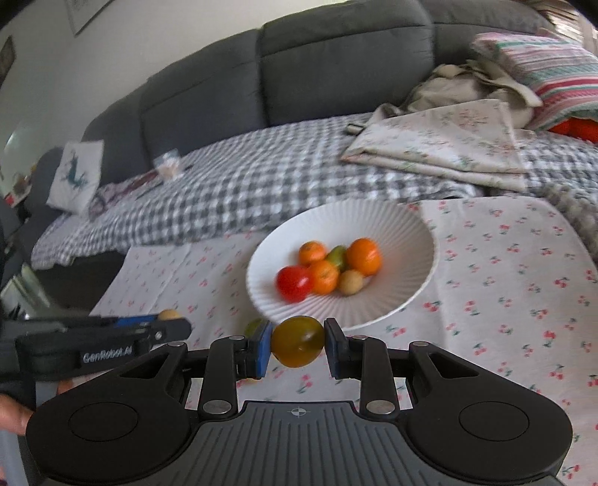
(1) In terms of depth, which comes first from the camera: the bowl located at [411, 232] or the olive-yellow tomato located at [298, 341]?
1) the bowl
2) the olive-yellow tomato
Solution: 2
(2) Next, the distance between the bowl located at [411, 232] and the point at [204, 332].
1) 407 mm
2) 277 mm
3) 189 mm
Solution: 2
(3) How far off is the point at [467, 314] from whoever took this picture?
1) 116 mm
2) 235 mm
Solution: 2
